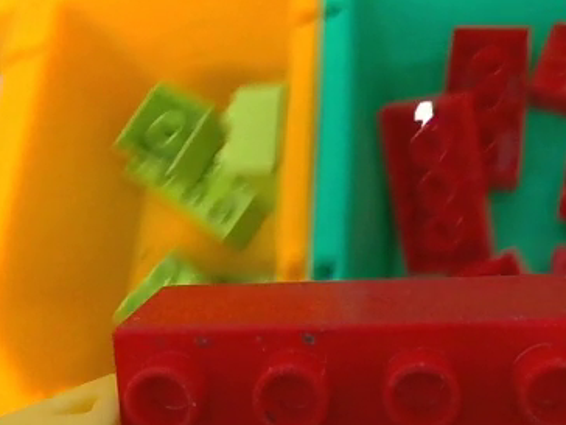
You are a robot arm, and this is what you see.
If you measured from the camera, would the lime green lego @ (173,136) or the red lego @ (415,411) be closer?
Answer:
the red lego
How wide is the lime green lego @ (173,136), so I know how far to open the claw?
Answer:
3.7 centimetres
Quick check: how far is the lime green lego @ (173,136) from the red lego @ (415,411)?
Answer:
20.2 centimetres
